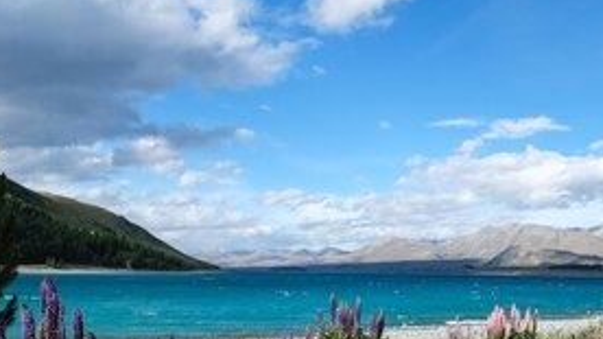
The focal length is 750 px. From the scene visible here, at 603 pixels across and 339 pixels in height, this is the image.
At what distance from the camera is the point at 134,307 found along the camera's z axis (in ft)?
195

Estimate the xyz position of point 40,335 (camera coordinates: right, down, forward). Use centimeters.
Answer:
(-268, 172, 781)

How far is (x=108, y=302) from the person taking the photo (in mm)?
65226

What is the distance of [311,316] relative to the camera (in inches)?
2106

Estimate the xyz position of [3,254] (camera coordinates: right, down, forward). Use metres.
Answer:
(-4.55, 1.31, 11.65)

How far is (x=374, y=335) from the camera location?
45.9 ft

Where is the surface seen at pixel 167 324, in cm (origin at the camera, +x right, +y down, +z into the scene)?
(-747, 869, 4213)

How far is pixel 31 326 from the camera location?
733 centimetres

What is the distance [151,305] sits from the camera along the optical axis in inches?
2484

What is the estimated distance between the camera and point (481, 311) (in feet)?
190

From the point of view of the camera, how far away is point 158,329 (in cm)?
3885

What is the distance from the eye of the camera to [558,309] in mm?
58307
